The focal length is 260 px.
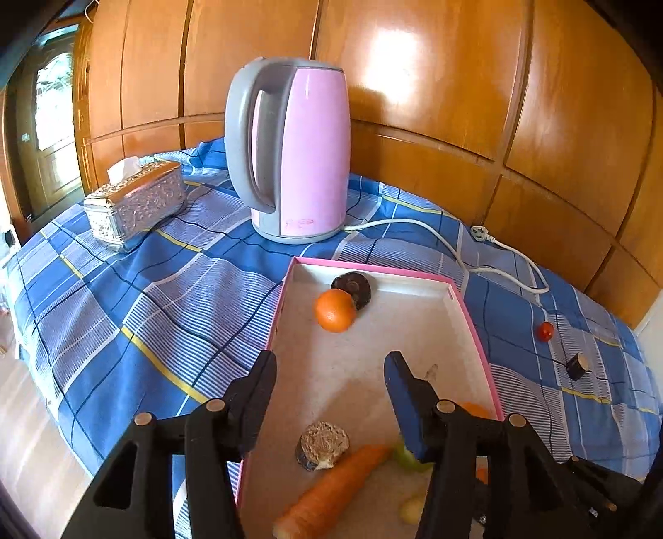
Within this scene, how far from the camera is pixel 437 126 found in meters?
0.359

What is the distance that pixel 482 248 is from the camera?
40.9 centimetres

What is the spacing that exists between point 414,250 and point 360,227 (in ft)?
0.308

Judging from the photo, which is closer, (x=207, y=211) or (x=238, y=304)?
(x=238, y=304)

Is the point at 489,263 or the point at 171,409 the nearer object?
the point at 171,409

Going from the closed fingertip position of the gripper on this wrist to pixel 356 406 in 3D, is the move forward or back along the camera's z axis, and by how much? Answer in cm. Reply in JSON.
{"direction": "forward", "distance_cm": 5.1}

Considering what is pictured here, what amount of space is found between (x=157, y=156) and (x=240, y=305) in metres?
0.659

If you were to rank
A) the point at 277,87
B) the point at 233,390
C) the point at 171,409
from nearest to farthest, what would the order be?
the point at 233,390 → the point at 171,409 → the point at 277,87

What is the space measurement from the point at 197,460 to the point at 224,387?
0.137 metres

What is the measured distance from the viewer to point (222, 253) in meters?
0.309

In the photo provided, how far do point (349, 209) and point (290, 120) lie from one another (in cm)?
22.4

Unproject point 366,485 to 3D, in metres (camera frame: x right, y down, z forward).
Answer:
(0.026, 0.134, 0.134)

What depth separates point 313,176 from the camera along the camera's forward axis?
0.282 meters

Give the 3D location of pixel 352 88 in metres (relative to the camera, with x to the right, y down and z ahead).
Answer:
(0.043, -0.370, 0.361)

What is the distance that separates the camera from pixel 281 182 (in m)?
0.277

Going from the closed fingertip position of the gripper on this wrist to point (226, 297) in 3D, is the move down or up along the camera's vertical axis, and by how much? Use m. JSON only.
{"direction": "up", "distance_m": 0.026}

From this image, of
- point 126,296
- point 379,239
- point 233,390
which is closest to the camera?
point 233,390

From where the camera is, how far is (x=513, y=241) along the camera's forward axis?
42.7cm

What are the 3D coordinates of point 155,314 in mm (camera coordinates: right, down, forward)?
(-176, 26, 214)

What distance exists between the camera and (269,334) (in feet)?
0.622

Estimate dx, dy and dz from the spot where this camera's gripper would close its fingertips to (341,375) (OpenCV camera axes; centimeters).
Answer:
(1.0, 3.6, 7.0)

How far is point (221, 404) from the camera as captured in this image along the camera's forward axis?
74 mm

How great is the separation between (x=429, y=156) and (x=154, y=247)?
0.489 metres

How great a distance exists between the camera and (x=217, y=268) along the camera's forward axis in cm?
28.4

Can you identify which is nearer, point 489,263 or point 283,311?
point 283,311

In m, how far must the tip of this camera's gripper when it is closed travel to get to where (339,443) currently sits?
0.063

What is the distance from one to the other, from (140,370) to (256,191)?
21.4cm
